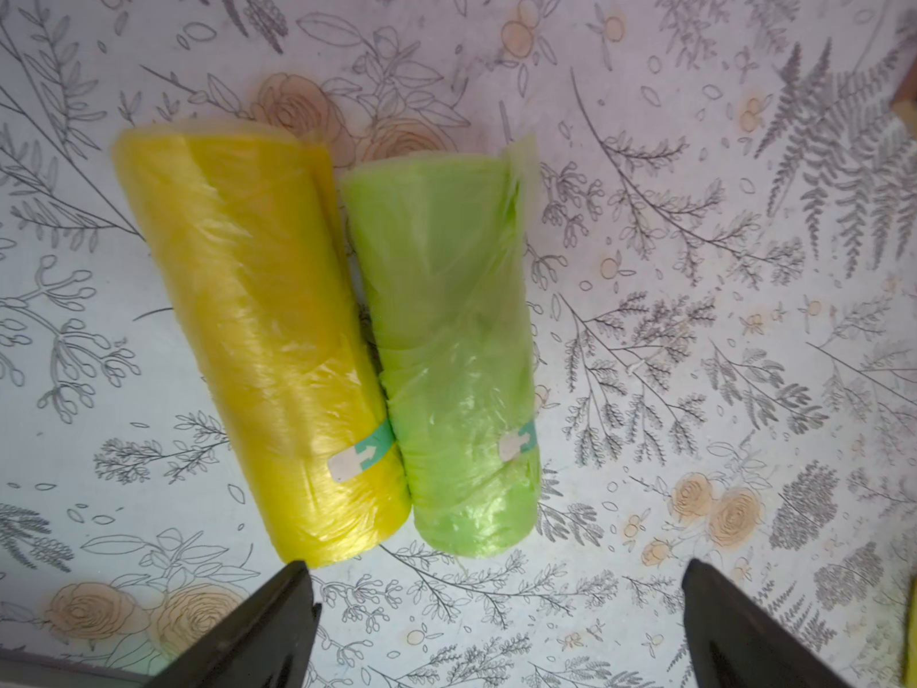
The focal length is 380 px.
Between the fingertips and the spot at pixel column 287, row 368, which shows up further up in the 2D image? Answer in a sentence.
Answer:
In the 2D image, the spot at pixel column 287, row 368 appears further up.
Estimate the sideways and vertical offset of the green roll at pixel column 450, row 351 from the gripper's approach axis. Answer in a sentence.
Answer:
Move the gripper 1.7cm left and 3.5cm up.
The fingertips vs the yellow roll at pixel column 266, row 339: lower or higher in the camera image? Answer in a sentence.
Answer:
The fingertips are lower in the camera image.
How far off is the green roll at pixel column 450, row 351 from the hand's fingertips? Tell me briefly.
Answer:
6.1cm away.
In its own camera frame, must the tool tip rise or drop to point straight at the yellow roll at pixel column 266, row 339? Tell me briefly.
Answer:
Up, toward the yellow roll at pixel column 266, row 339.
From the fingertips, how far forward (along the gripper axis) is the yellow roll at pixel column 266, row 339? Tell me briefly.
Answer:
Around 3.7cm to go.
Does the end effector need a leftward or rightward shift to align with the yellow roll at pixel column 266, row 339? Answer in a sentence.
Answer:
I'd say left.
